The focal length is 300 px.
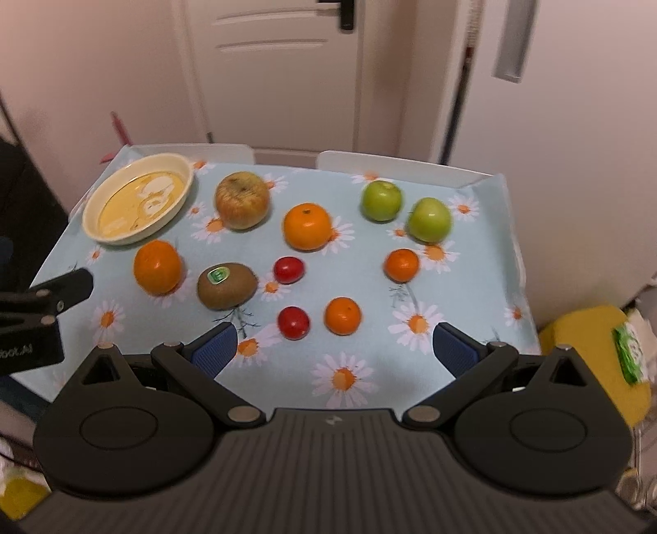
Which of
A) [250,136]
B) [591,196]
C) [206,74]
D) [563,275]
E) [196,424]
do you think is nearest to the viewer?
[196,424]

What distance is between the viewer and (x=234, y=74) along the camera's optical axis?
115.7cm

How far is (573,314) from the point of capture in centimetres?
63.8

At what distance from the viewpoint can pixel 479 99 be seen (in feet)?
1.26

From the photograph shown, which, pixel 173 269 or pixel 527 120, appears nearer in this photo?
pixel 173 269

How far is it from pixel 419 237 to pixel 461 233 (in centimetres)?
7.0

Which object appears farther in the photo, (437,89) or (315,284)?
(437,89)

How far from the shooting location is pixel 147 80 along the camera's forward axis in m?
0.94

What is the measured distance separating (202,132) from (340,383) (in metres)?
1.53

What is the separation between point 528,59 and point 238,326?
52.5 cm

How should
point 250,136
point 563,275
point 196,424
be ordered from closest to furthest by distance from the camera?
point 196,424 → point 563,275 → point 250,136

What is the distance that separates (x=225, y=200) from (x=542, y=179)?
0.54m

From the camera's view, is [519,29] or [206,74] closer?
[519,29]

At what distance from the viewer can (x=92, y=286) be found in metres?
0.14

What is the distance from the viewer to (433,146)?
473 millimetres

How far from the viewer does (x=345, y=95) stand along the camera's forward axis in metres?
1.18

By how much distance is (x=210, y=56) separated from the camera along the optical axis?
3.574 feet

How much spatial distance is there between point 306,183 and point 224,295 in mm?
219

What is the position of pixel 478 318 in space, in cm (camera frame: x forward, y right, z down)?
(30.5, 16.1, 7.3)

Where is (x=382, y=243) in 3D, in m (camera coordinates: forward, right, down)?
(0.373, 0.063, -0.011)

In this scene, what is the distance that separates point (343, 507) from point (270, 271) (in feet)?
1.05

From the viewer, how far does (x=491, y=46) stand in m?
0.32

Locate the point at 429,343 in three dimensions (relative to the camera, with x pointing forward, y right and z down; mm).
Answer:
(290, 99, 92)
